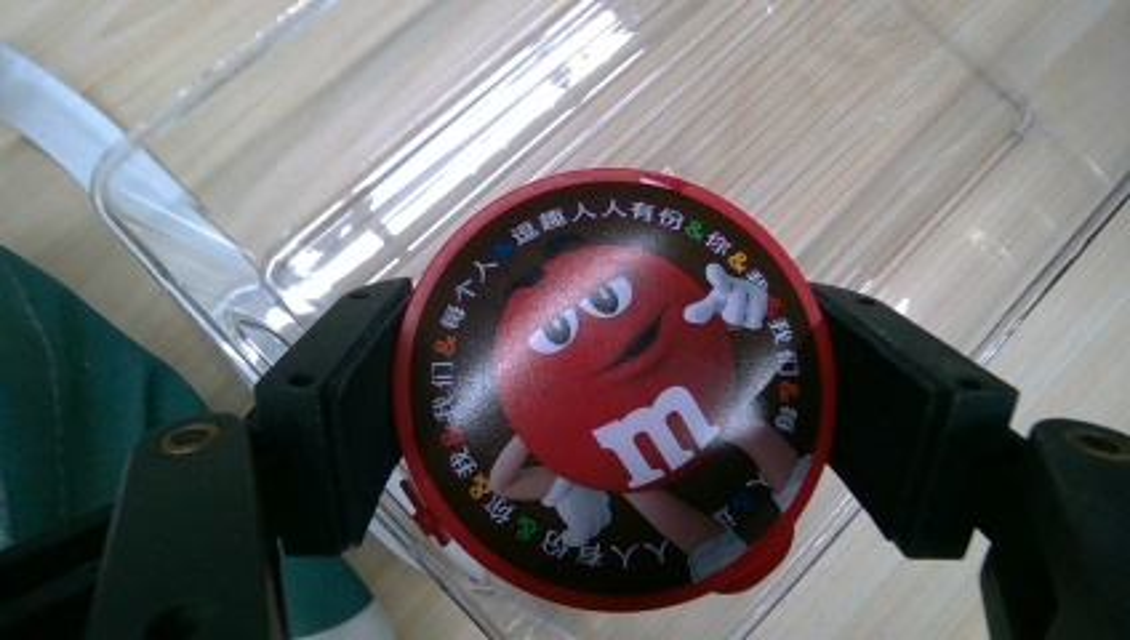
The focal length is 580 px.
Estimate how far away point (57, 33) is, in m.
0.203
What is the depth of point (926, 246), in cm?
21.4
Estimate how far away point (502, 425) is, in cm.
8.0
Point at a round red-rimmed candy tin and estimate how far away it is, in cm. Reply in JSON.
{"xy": [616, 393], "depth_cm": 8.0}
